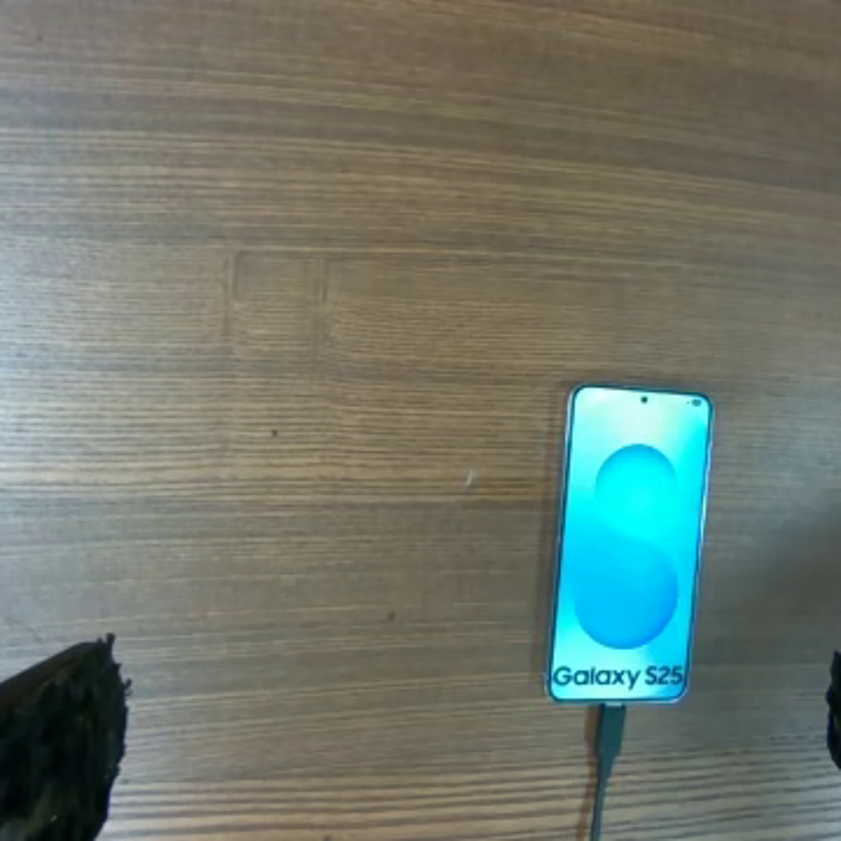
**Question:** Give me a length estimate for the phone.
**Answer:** 14.5cm

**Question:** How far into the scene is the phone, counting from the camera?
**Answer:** 34.7cm

